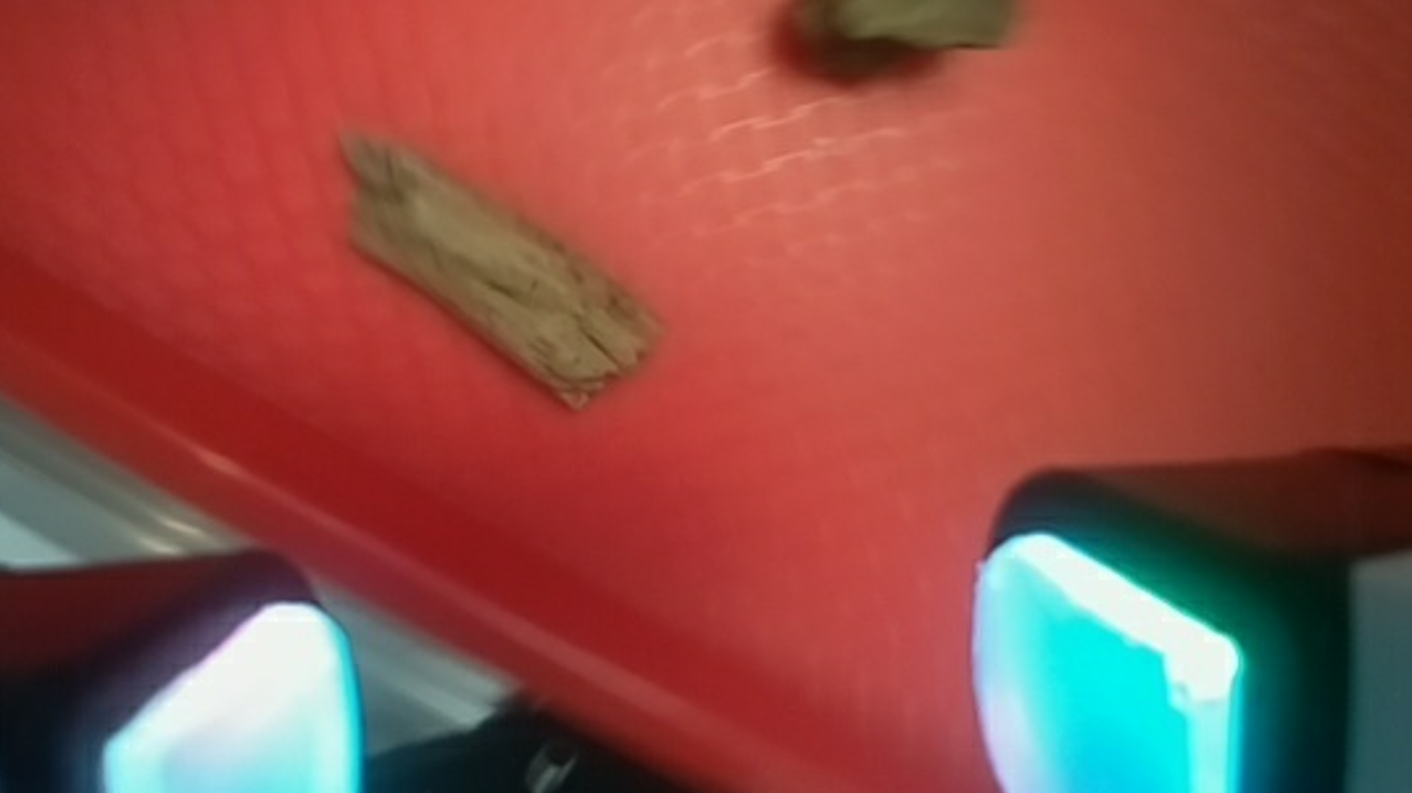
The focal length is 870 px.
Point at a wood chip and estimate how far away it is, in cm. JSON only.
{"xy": [493, 270], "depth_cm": 18.1}
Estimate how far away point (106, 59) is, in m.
0.18
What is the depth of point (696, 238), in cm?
18.9
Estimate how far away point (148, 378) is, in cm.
17.1
